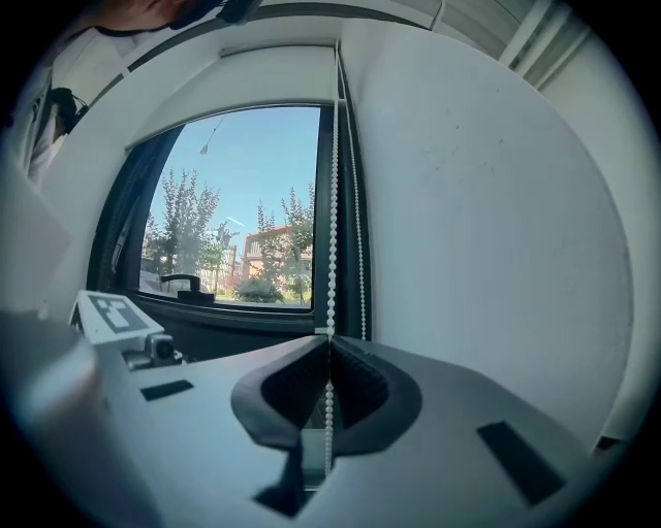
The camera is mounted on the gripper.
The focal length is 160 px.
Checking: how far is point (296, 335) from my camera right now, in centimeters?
23.7

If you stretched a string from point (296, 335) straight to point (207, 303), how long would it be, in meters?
0.271

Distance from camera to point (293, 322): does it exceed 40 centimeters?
no

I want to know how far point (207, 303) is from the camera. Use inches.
12.8

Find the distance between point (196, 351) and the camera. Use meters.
0.219

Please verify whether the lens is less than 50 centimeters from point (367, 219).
yes

